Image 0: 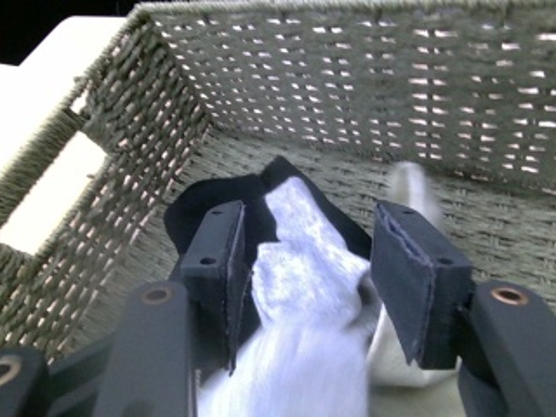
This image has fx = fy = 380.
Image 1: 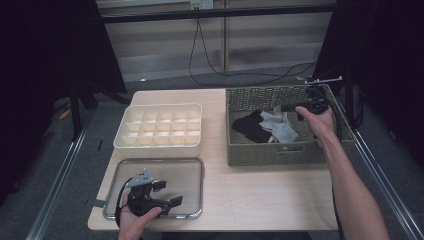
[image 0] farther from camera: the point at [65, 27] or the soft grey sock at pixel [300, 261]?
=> point at [65, 27]
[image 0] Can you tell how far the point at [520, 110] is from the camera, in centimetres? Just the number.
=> 18.3
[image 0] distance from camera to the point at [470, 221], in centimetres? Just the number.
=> 22.4
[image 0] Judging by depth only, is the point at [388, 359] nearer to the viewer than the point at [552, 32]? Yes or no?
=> no
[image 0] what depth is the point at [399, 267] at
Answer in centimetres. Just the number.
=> 8.4
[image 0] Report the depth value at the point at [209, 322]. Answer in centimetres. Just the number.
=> 7.4
